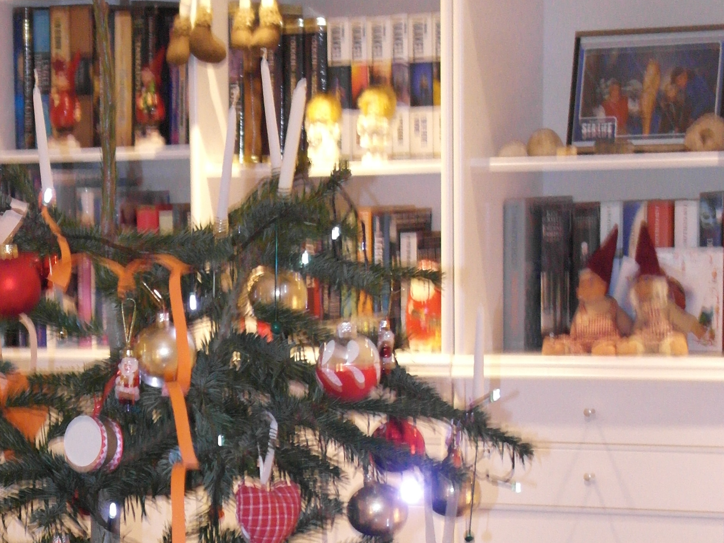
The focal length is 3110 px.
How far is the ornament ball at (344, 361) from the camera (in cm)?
293.9
